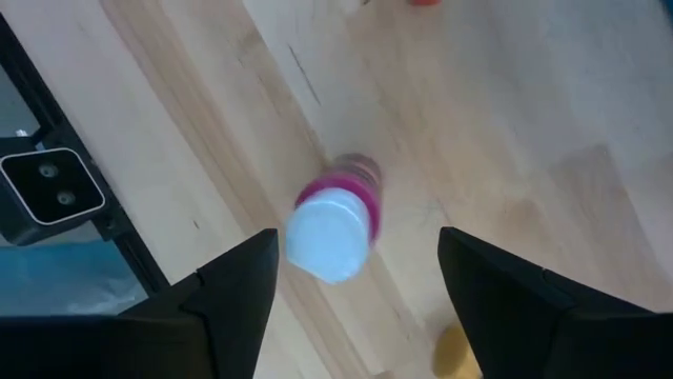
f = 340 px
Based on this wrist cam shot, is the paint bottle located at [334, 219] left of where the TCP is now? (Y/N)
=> Y
